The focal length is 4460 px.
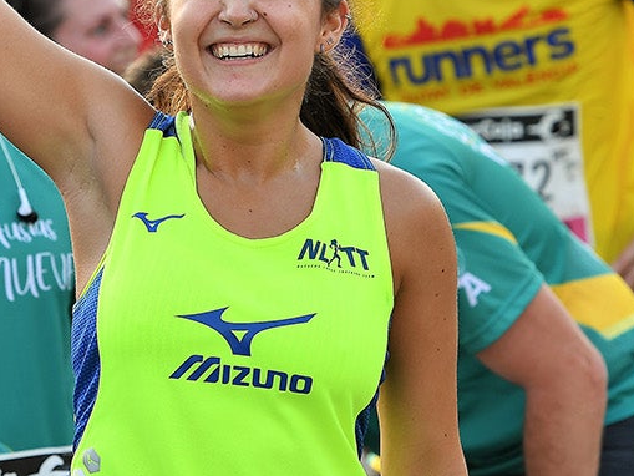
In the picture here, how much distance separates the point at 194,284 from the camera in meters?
5.92

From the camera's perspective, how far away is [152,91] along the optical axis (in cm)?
683

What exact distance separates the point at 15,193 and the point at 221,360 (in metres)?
1.84

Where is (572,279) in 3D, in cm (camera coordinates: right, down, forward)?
(48, 8, 833)

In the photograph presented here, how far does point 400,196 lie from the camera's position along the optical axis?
6.31 metres

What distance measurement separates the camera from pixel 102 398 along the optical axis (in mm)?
6028

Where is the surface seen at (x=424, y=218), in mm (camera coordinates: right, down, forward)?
(151, -27, 6295)

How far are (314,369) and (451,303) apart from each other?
0.50m

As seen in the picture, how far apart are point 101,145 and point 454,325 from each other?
0.59 m

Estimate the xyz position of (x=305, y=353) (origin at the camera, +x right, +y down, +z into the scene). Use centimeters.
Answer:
(-1, 15, 593)

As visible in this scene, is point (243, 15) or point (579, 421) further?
point (579, 421)

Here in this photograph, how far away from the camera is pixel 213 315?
5.90 m

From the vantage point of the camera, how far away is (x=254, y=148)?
6.19 meters

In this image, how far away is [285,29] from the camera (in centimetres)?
606

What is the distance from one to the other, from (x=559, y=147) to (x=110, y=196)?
400cm

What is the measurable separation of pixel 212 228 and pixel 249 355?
0.21 metres

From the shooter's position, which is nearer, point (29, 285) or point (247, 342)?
point (247, 342)

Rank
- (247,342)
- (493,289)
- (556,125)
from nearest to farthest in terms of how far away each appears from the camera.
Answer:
(247,342) < (493,289) < (556,125)

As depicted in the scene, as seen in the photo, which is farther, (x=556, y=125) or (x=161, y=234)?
(x=556, y=125)

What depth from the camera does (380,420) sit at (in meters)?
6.60

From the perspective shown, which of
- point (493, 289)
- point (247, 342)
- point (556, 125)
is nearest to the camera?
point (247, 342)

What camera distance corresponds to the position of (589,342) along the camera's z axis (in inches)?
308

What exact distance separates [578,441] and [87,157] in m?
1.50
